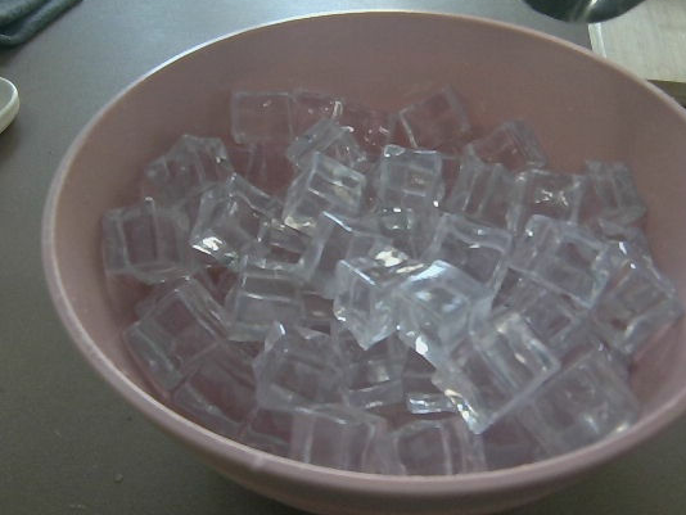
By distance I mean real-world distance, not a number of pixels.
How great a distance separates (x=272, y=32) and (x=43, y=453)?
18.3 cm

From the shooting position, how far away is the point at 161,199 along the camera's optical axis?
210 millimetres

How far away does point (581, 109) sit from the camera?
24.1cm

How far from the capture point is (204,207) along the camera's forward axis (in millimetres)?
206

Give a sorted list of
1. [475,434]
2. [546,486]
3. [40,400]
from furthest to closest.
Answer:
[40,400]
[475,434]
[546,486]

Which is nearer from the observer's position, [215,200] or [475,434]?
[475,434]

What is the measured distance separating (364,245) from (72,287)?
0.087 m

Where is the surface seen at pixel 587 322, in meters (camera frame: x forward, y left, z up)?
(0.182, -0.075, -0.020)

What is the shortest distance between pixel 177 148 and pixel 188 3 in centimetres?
30.9

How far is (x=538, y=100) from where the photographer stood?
0.823 ft

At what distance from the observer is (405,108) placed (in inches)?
10.26

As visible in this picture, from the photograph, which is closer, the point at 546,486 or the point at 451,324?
the point at 546,486

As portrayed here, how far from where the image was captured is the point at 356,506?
132 mm

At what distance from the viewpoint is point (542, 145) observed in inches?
10.06

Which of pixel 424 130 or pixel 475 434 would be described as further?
pixel 424 130

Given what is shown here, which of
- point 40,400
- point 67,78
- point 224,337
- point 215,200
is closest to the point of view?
point 224,337

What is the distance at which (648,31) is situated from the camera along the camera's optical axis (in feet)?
1.303

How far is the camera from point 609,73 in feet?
0.752

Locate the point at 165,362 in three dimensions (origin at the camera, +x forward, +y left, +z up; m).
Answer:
(0.172, 0.051, -0.030)

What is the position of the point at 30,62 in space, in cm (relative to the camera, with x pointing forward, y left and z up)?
(41.5, 21.7, 13.6)

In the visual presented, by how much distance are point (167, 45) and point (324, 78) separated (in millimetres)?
225

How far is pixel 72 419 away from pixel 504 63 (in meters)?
0.225

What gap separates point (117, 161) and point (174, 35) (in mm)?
275
